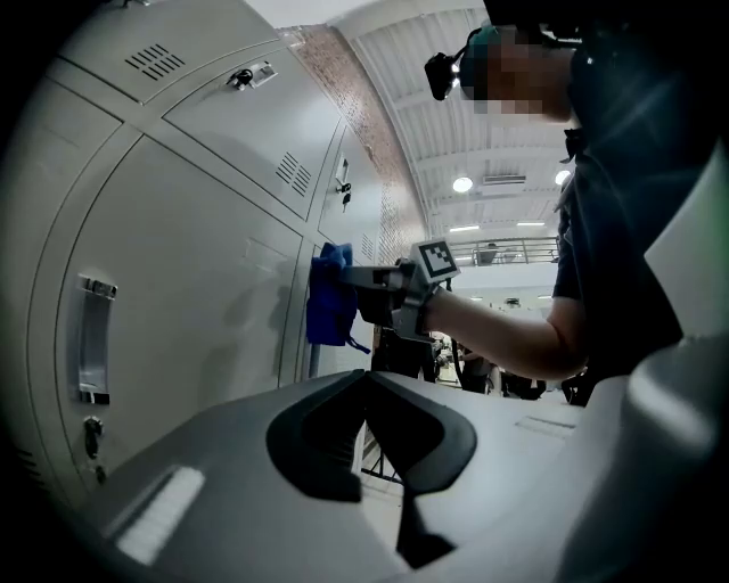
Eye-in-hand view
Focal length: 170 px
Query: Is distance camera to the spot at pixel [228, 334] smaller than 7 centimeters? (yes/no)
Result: No.
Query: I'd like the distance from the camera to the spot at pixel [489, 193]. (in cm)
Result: ~407.3 centimeters.
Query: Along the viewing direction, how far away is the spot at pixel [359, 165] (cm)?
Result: ~48.7 centimeters.
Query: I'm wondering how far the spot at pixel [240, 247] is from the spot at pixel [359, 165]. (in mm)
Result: ~484 millimeters.
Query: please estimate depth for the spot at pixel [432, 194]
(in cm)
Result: ~461.5 centimeters.
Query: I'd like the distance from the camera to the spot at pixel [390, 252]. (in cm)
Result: ~215.6 centimeters.
